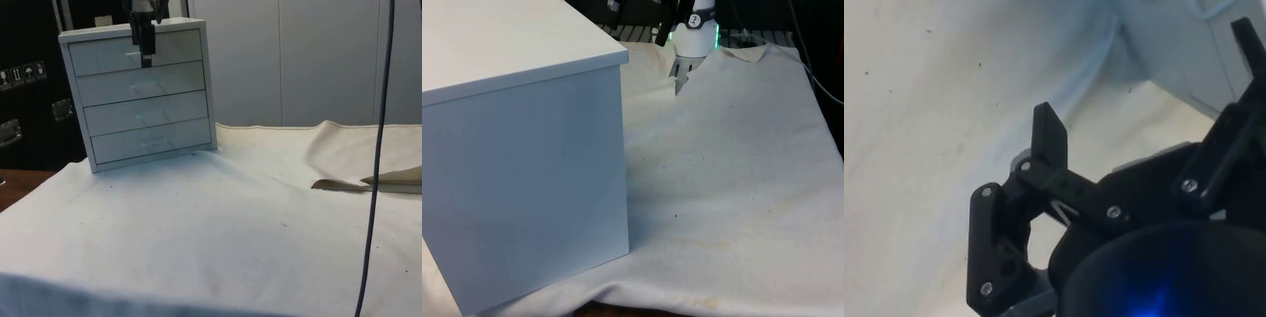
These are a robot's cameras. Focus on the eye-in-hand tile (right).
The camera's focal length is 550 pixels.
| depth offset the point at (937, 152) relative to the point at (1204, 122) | -4 in |
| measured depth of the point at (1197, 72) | 18 in |
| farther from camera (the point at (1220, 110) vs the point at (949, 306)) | the point at (949, 306) |
